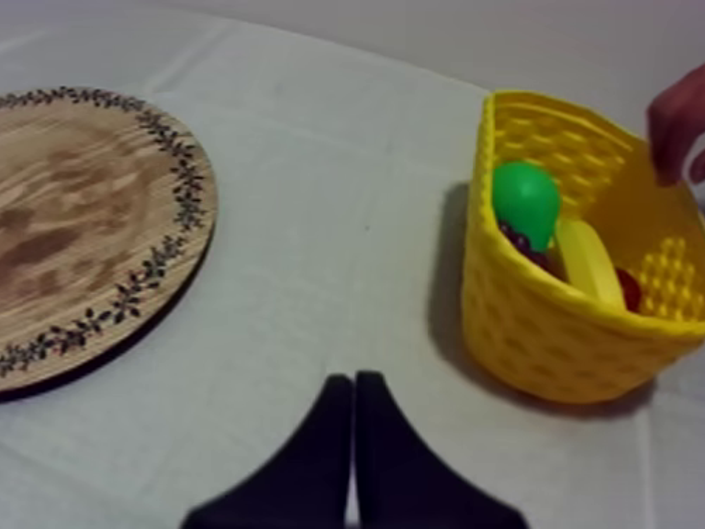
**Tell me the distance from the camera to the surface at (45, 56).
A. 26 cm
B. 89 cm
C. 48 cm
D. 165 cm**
C. 48 cm

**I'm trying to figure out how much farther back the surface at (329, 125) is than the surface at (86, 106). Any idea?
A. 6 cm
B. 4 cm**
A. 6 cm

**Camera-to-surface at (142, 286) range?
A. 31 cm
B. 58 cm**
A. 31 cm

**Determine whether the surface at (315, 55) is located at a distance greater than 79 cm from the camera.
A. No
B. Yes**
A. No

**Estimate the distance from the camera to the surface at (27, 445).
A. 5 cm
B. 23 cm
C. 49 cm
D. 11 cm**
B. 23 cm

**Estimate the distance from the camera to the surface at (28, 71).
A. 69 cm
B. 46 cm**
B. 46 cm

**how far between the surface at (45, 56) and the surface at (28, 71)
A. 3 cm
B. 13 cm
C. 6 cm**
A. 3 cm

